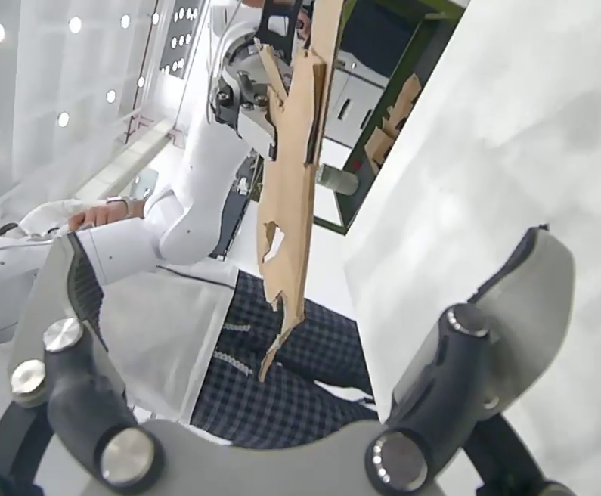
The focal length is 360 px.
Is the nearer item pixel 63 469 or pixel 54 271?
pixel 54 271

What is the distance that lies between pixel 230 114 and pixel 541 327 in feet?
0.79

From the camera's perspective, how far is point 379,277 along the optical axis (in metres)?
0.56

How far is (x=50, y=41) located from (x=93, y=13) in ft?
2.79

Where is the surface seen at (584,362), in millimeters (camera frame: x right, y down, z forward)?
(187, 76, 244)

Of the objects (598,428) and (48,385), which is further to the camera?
(598,428)

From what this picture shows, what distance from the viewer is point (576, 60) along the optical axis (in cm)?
29.8

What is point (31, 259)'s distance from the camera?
467 mm

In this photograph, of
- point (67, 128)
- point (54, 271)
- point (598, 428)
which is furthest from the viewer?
point (67, 128)

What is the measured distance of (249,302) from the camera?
836 mm

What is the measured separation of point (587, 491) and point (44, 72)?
18.898 ft

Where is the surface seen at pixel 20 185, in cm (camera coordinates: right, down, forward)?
(-378.6, -82.6, 449.0)

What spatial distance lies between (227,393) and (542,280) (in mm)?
735

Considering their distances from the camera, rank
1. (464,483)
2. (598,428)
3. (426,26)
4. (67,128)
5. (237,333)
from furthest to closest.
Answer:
(67,128) → (426,26) → (237,333) → (464,483) → (598,428)

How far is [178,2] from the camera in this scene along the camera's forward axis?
5.59 meters

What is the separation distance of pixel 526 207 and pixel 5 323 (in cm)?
62.7

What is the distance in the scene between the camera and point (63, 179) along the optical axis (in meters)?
5.12

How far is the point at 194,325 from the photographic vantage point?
0.75 metres

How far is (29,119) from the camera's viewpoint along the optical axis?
4.22 m

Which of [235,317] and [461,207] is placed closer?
[461,207]

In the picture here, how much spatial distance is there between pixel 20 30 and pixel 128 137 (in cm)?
259.0

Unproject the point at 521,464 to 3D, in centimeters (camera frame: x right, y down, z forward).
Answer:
(4.6, 4.5, 7.9)

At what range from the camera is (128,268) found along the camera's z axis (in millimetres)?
536
